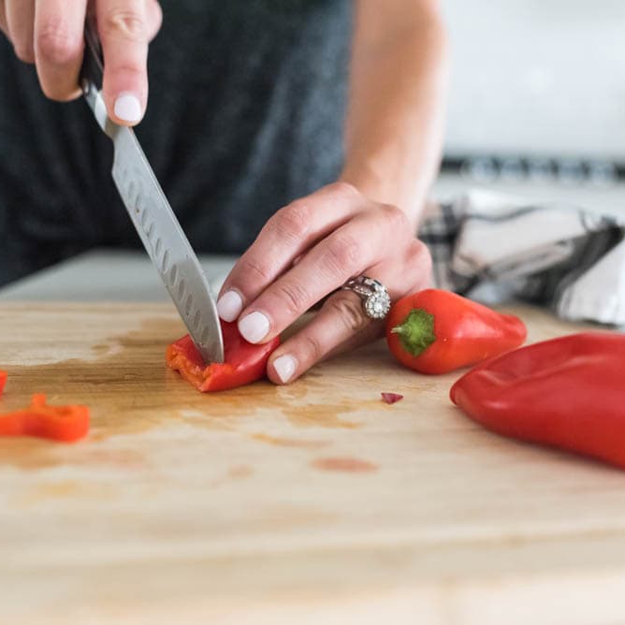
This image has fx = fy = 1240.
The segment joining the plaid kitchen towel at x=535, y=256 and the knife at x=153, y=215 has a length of 33 cm.
